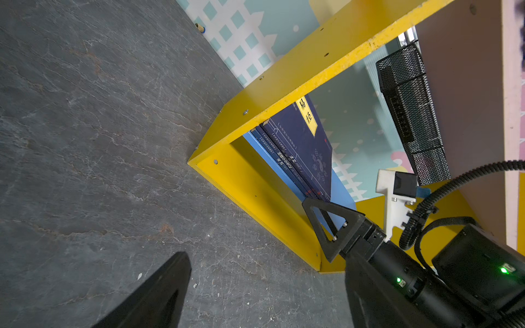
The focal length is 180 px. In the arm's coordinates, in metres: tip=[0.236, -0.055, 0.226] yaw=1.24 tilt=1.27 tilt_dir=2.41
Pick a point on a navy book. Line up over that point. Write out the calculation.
Navy book: pixel (294, 130)
Spot straight below the gripper: (113, 283)
Gap right in the image ≈ 0.112 m
Gap up in the image ≈ 0.185 m
Image right, in the arm's axes = (cos(yaw), sin(yaw)) = (cos(1.24), sin(1.24)) = (0.325, 0.946)
Image up, in the arm's axes = (-sin(yaw), cos(yaw)) = (-0.946, 0.325)
Move = gap right × image right + gap up × image up = 0.112 × (0.325, 0.946) + 0.185 × (-0.946, 0.325) = (-0.139, 0.166) m
New position = tip + move = (0.236, -0.055) + (-0.139, 0.166) = (0.097, 0.111) m
Length of the move = √((-0.139)² + 0.166²) = 0.217 m
Already lined up (within 0.02 m)? 0.217 ≥ 0.02, so no
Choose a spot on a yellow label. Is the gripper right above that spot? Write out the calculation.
Yellow label: pixel (310, 123)
Spot straight below the gripper: (113, 283)
Gap right in the image ≈ 0.160 m
Gap up in the image ≈ 0.230 m
Image right, in the arm's axes = (cos(yaw), sin(yaw)) = (cos(1.24), sin(1.24)) = (0.325, 0.946)
Image up, in the arm's axes = (-sin(yaw), cos(yaw)) = (-0.946, 0.325)
Move = gap right × image right + gap up × image up = 0.160 × (0.325, 0.946) + 0.230 × (-0.946, 0.325) = (-0.166, 0.226) m
New position = tip + move = (0.236, -0.055) + (-0.166, 0.226) = (0.070, 0.171) m
Length of the move = √((-0.166)² + 0.226²) = 0.280 m
Lined up (within 0.02 m)? 0.280 ≥ 0.02, so no
